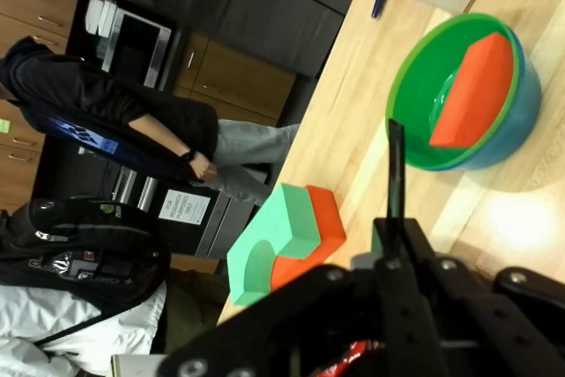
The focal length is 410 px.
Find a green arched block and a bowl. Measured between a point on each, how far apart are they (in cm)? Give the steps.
Green arched block: at (302, 224), depth ≈ 43.1 cm
Bowl: at (421, 107), depth ≈ 36.7 cm
Offset across the image ≈ 15.4 cm
Depth offset = 43.1 − 36.7 = 6.4 cm
Total distance = √(offset across the image² + depth offset²) = √(15.4² + 6.4²) = 16.7 cm
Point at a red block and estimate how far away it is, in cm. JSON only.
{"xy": [328, 221], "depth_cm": 45.8}
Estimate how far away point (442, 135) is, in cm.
29.2
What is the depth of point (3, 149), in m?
2.381
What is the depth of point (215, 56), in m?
2.412
